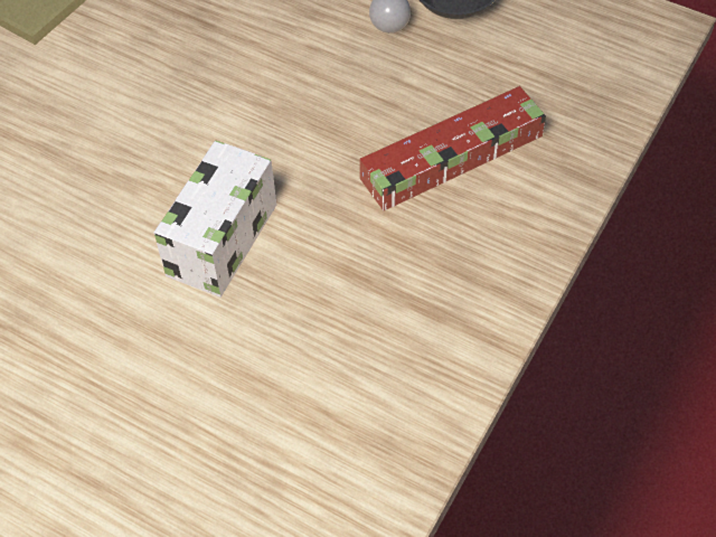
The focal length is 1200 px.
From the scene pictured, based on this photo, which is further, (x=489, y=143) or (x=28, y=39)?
(x=28, y=39)

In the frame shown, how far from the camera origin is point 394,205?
1.231 metres

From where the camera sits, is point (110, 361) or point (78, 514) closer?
point (78, 514)

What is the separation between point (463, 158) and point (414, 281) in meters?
0.146

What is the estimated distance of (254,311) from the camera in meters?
1.165

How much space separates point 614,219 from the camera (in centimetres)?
226.1

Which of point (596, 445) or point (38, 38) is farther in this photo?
point (596, 445)

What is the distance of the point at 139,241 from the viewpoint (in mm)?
1214

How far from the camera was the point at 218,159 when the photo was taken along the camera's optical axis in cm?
117.3

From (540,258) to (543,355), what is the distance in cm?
93.2

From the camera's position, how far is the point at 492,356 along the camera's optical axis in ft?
3.717

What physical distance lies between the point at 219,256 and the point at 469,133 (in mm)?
298

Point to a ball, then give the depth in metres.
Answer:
[389, 15], 1.334 metres

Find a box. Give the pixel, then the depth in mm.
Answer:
(216, 218), 1133 mm

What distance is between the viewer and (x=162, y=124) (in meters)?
1.299

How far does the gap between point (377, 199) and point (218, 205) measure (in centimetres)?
17.7

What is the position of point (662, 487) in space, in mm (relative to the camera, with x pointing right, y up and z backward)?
(500, -358, -1960)

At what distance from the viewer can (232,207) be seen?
1.140 meters

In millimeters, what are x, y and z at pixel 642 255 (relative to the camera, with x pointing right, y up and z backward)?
(527, 24, -2215)
